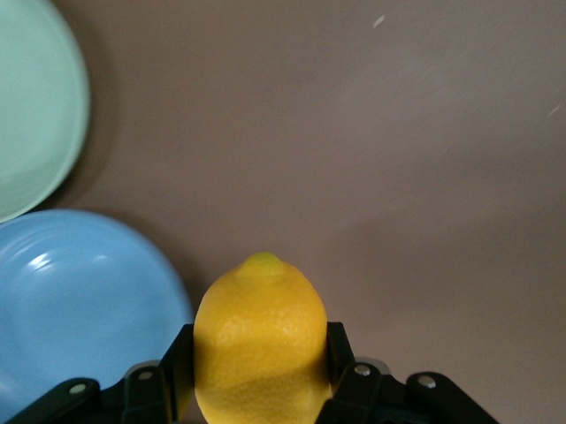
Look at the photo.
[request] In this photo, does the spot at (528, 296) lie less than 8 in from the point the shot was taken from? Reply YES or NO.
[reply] NO
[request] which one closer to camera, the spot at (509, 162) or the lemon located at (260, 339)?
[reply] lemon located at (260, 339)
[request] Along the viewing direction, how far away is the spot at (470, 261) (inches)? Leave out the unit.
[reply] 11
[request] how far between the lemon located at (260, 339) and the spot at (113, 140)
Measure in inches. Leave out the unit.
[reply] 9
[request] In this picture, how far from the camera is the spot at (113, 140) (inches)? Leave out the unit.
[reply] 11
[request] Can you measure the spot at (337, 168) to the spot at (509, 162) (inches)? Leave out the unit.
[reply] 6
